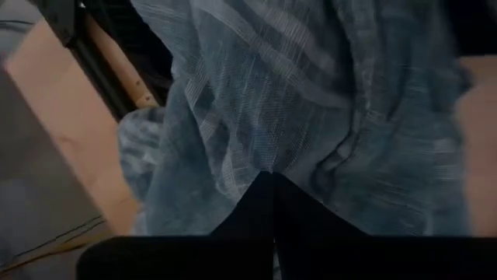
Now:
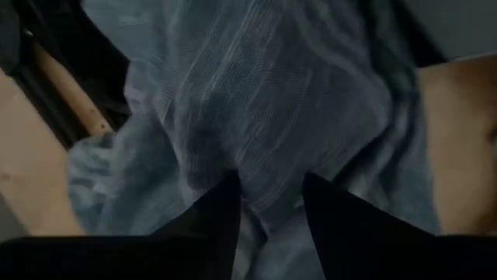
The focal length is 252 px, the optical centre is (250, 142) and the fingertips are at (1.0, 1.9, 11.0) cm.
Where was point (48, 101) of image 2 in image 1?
[100, 73]
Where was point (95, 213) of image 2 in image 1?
[144, 180]
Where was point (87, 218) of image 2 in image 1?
[135, 183]
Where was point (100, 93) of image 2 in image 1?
[148, 68]
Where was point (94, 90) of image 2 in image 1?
[143, 65]
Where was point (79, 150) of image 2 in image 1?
[129, 122]
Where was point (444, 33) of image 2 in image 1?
out of view
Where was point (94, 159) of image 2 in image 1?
[143, 132]
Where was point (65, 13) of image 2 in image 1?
out of view
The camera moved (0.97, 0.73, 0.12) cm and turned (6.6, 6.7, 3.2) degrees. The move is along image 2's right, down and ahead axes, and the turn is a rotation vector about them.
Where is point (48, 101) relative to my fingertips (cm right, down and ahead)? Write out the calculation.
In image 1: (100, 73)
Lens distortion: small, but there's too little parallax to triangulate reliably
Depth ~ 24.4 cm
Right of the camera ~ -19.8 cm
Down from the camera ~ -4.0 cm
Offset = (right, down, depth) - fingertips = (-19.8, -4.0, 24.4) - (1.0, 1.9, 11.0) = (-20.8, -5.9, 13.4) cm
Between the fingers? no
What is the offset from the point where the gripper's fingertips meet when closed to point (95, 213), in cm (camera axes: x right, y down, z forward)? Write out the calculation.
In image 1: (144, 180)
Lens distortion: small, but there's too little parallax to triangulate reliably
Depth ~ 19.7 cm
Right of the camera = (x - centre x) * depth / focal length = (95 - 250) * 19.7 / 252 = -12.1 cm
Down from the camera = (y - centre y) * depth / focal length = (213 - 142) * 19.7 / 252 = 5.6 cm
Offset = (right, down, depth) - fingertips = (-12.1, 5.6, 19.7) - (1.0, 1.9, 11.0) = (-13.1, 3.7, 8.7) cm
Between the fingers? no
